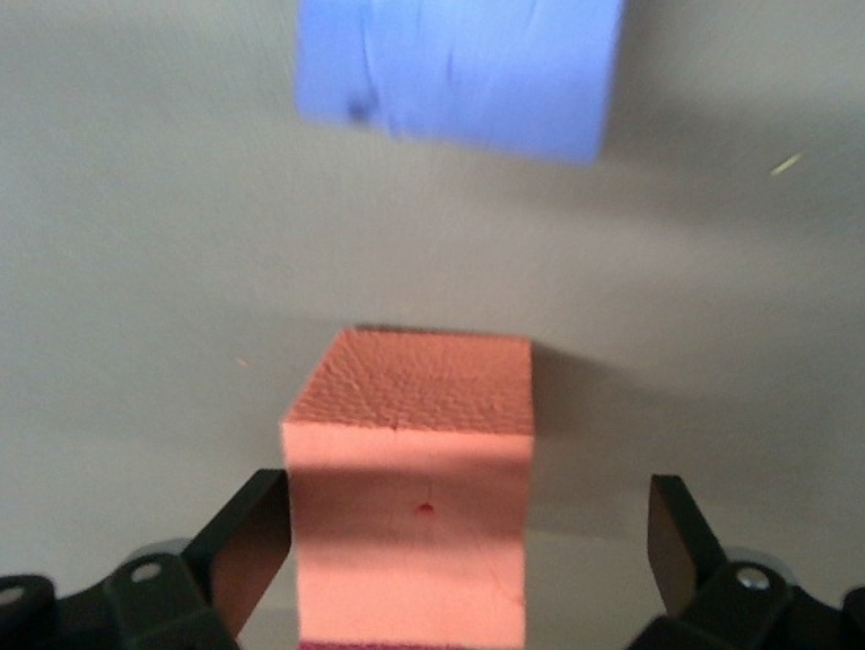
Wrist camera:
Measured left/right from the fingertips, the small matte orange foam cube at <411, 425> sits 1.2 cm left.
